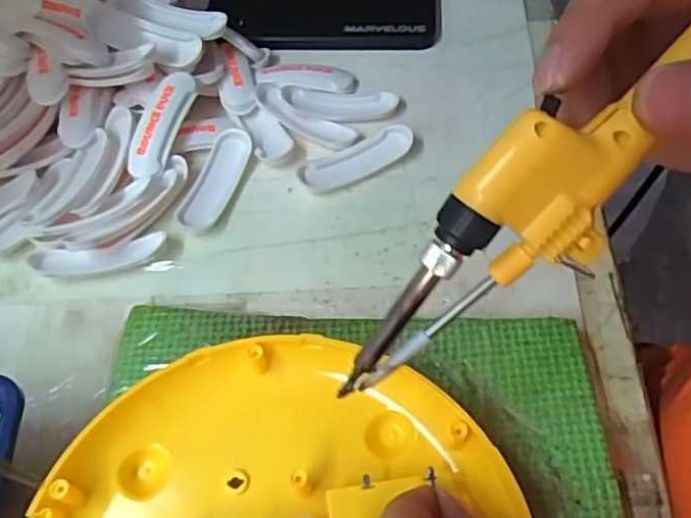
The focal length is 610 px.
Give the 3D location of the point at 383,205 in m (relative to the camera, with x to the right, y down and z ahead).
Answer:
(0.021, -0.030, 0.348)

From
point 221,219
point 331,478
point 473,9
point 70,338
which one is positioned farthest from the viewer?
point 473,9

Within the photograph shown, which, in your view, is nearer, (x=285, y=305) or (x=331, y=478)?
(x=331, y=478)

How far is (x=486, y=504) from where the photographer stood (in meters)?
0.233

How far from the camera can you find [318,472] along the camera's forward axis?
0.813 feet

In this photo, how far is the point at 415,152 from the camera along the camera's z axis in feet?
1.201

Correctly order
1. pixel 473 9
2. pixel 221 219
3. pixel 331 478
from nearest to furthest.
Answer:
pixel 331 478 < pixel 221 219 < pixel 473 9

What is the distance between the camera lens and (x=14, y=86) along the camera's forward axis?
346 millimetres

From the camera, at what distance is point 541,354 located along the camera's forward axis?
0.280m

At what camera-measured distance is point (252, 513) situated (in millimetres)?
241

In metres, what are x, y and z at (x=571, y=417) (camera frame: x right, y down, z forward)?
(0.097, 0.068, 0.264)

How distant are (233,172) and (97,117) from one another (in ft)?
0.287

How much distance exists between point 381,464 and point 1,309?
0.708 feet

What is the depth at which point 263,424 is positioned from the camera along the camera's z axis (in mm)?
257

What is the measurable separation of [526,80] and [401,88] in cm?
8.1

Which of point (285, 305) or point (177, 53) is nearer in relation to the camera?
point (285, 305)

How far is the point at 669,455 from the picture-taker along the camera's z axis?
0.272 meters

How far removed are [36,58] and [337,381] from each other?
25.9cm

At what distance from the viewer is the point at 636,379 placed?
28.9cm

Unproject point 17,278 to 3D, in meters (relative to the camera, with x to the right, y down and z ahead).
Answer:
(-0.176, 0.011, 0.330)

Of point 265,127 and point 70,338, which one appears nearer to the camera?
point 70,338

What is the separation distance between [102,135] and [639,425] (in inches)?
12.60

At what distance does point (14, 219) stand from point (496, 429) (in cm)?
27.5
